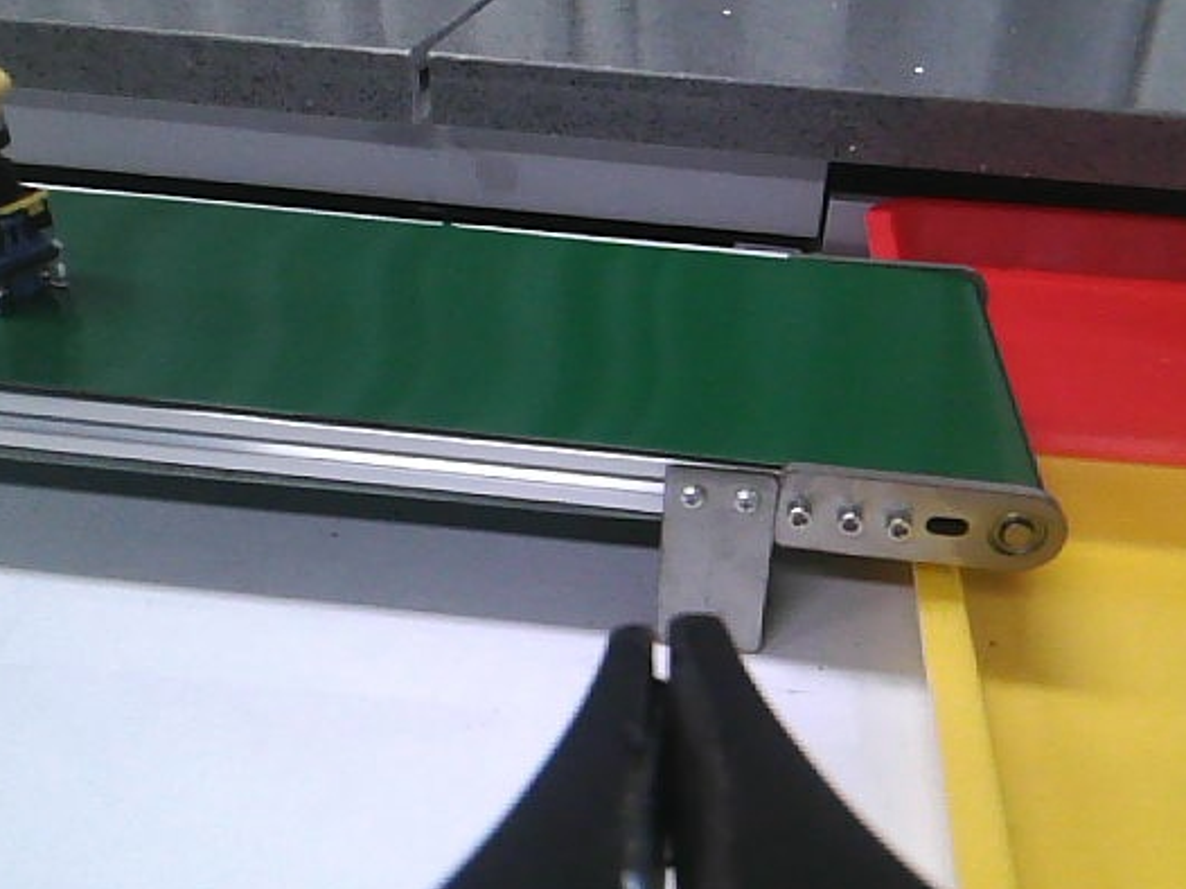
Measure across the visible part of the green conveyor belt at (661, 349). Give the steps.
Actual size ≈ 32.3 cm
Edges: (63, 295), (1004, 380)
Size in pixels = √((1004 − 63)² + (380 − 295)²) = 945 px
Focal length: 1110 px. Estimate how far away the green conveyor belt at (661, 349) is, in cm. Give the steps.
Depth = focal length × actual size / size in pixels = 1110 × 32.3 / 945 = 37.9 cm
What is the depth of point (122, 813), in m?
0.294
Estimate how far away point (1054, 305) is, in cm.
58.0
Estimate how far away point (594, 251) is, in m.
0.443
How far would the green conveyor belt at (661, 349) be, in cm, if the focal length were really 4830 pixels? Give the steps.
Depth = focal length × actual size / size in pixels = 4830 × 32.3 / 945 = 165.1 cm
